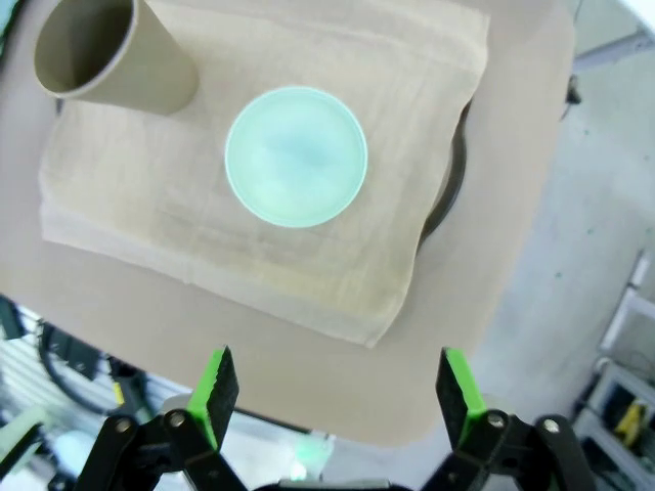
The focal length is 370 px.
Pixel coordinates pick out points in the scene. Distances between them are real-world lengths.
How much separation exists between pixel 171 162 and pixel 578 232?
4.839 ft

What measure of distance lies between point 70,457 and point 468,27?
94.7 centimetres

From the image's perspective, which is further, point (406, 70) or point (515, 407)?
point (515, 407)

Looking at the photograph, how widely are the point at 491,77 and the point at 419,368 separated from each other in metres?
0.323

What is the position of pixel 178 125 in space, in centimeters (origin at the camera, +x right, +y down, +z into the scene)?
(-15.0, -12.6, 32.9)

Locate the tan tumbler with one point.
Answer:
(113, 57)

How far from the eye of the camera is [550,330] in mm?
1340

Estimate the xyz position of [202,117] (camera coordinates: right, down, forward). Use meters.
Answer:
(-0.125, -0.132, 0.328)

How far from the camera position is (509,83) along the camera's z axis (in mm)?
332

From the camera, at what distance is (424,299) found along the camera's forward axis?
374 mm

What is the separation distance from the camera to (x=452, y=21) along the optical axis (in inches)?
12.51

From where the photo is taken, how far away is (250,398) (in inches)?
15.49

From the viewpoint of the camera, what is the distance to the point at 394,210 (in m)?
0.347

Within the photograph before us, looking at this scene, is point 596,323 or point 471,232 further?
point 596,323

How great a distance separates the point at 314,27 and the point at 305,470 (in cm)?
64.0

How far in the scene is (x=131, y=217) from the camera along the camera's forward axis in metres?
0.340

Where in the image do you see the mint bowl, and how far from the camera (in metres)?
[297, 155], 0.303 metres

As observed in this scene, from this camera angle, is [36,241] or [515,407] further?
[515,407]

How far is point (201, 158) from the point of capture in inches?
13.23
